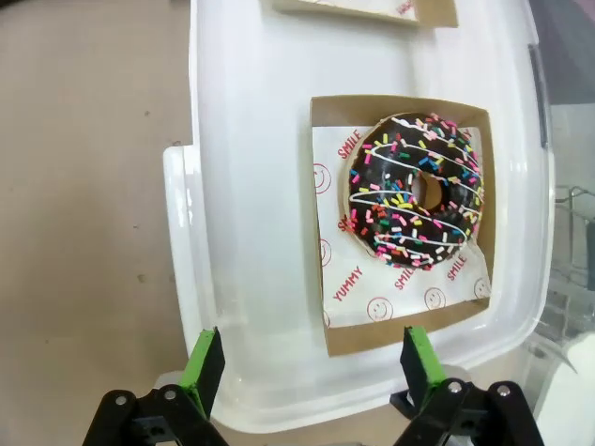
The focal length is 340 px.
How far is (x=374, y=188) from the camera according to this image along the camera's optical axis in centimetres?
17.1

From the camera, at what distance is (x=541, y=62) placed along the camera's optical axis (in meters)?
0.219

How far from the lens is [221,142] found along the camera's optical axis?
0.175 m

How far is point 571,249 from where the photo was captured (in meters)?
0.252

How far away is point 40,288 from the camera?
6.30 inches

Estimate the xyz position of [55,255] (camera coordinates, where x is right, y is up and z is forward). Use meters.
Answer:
(-0.142, -0.018, 0.162)

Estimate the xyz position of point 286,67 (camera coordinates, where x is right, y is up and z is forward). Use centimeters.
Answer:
(-0.6, 9.1, 18.4)

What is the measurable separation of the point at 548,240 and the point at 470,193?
136 mm

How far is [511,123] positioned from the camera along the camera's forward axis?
237mm

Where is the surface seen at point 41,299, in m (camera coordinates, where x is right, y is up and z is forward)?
(-0.156, -0.045, 0.161)

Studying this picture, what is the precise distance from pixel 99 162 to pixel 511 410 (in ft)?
0.698

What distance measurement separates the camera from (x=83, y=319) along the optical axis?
170mm

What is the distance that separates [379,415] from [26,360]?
0.880 ft

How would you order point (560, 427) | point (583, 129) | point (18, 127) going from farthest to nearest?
point (560, 427) → point (583, 129) → point (18, 127)

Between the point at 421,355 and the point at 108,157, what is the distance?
18.1 cm

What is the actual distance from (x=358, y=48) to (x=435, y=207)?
0.112m

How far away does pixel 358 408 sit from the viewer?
0.197 metres

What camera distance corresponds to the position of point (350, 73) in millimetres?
196

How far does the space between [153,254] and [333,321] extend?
0.375 ft

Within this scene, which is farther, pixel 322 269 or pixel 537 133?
pixel 537 133

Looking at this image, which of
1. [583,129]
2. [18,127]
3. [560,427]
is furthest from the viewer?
[560,427]
